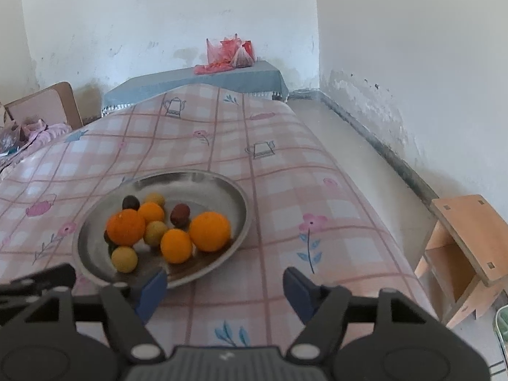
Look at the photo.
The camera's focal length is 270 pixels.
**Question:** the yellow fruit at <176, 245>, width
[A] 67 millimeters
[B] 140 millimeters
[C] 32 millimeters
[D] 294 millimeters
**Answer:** [C] 32 millimeters

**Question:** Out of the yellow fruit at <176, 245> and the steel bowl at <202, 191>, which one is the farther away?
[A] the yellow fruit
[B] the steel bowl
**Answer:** [B] the steel bowl

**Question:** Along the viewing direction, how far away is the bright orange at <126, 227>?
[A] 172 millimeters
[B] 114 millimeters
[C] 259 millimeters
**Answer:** [C] 259 millimeters

